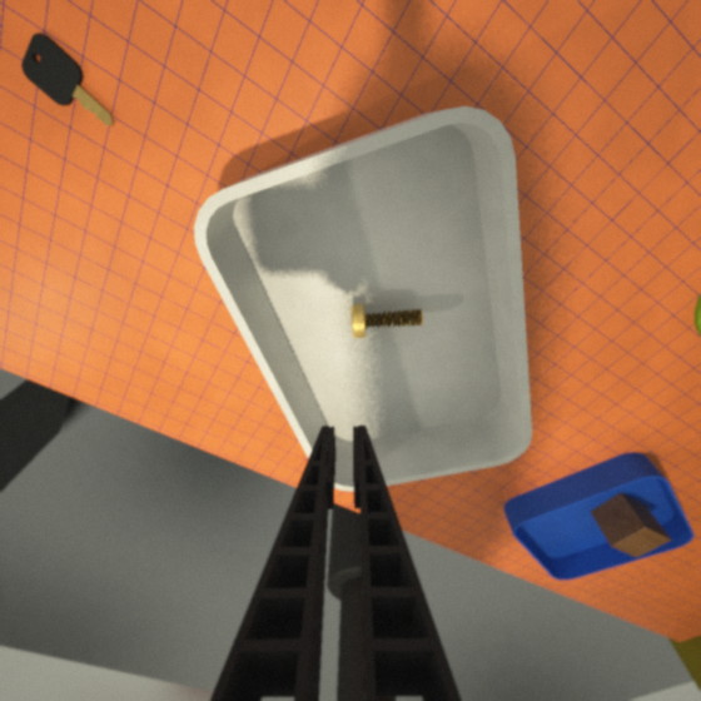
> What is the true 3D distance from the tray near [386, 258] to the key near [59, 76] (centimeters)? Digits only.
19.6
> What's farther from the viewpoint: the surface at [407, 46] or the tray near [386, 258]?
tray near [386, 258]
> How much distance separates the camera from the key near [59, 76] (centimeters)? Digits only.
18.4
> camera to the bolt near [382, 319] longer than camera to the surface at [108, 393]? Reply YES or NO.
NO
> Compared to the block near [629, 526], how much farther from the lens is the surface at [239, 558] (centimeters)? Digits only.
182.1
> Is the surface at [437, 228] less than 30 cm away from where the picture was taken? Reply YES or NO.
YES
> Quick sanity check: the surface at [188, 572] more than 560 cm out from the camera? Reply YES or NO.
NO
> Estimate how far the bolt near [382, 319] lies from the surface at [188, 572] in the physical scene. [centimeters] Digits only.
266.9
